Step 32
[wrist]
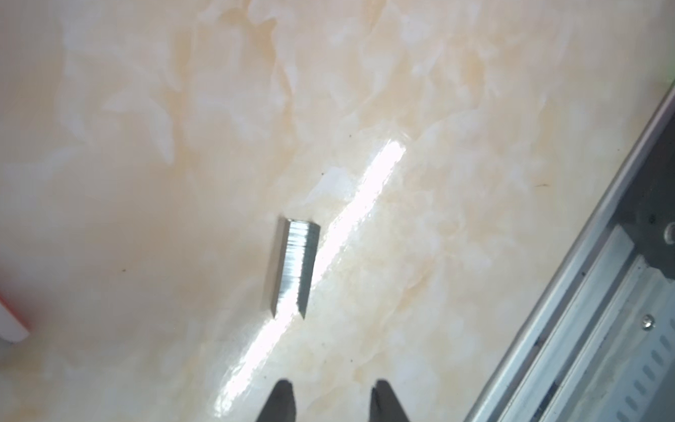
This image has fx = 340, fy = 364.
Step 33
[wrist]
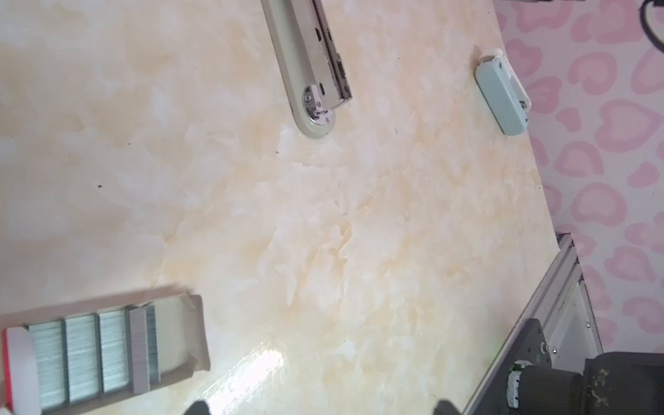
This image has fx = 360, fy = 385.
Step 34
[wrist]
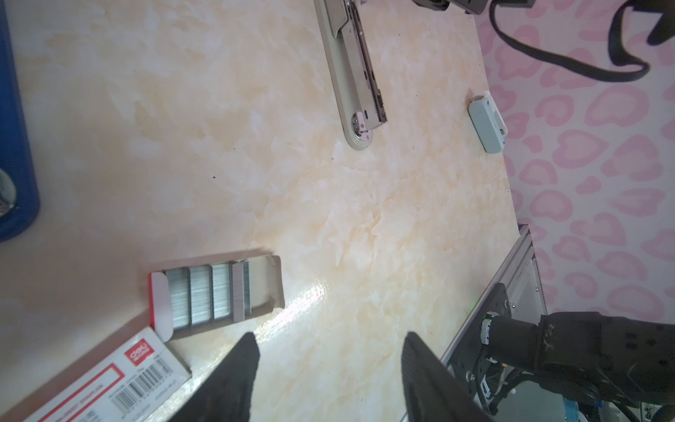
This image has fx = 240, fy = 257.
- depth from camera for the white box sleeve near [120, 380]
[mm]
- 125mm
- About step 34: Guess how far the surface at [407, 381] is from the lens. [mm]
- 88mm
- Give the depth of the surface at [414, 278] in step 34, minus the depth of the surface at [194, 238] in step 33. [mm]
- 90mm
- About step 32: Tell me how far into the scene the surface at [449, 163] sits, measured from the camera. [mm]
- 160mm
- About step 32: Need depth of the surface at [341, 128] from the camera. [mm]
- 140mm
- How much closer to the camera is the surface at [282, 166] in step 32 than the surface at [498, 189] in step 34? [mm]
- 344mm
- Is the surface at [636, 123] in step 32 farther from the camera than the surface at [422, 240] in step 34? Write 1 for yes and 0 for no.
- 0
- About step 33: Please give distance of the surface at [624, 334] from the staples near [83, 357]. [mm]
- 775mm
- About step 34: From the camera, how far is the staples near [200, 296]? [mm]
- 153mm
